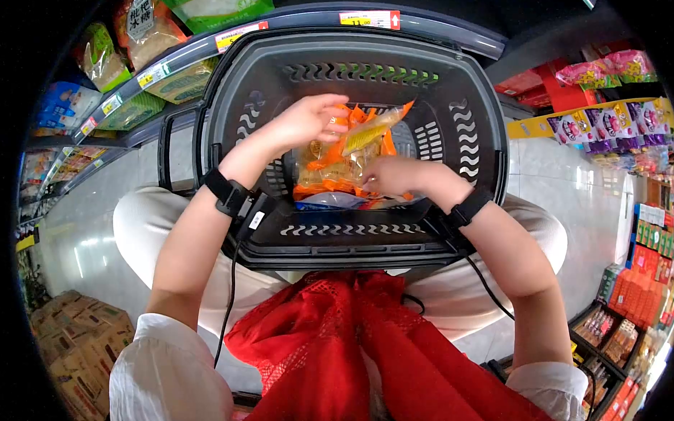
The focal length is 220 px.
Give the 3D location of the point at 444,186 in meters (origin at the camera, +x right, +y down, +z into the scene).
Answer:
(0.127, -0.030, 0.241)

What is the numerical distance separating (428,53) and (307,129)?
0.261 metres

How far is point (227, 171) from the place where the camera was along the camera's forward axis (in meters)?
0.214

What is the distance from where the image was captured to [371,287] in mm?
330

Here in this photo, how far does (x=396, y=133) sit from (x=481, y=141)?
1.042ft

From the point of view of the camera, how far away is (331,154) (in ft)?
1.168

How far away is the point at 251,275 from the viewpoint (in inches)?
12.22

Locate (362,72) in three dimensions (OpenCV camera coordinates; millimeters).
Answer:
(43, -269, 368)

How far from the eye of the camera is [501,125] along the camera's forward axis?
29.6cm

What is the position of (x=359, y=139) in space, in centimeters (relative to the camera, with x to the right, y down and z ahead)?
(4.0, -13.1, 39.7)

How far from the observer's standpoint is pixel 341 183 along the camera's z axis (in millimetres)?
471

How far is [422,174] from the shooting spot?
0.848 ft

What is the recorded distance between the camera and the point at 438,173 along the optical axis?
0.248m

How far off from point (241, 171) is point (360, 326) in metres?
0.234

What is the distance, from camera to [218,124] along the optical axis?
299 millimetres
